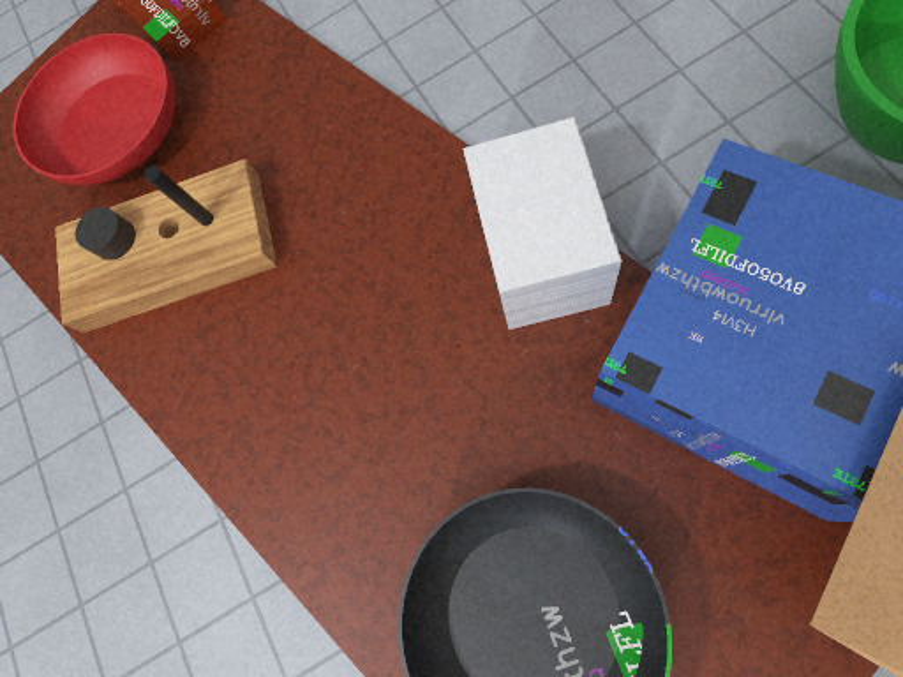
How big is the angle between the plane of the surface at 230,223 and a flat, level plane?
0°.

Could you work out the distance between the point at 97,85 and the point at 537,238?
29.0 centimetres.

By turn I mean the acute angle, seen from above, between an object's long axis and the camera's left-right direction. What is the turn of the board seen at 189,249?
16°.

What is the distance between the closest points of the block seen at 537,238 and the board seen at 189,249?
10.5 centimetres.

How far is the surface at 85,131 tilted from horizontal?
0°.

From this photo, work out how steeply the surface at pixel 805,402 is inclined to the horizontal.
0°.

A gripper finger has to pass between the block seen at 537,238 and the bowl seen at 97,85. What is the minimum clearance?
17.2 centimetres.

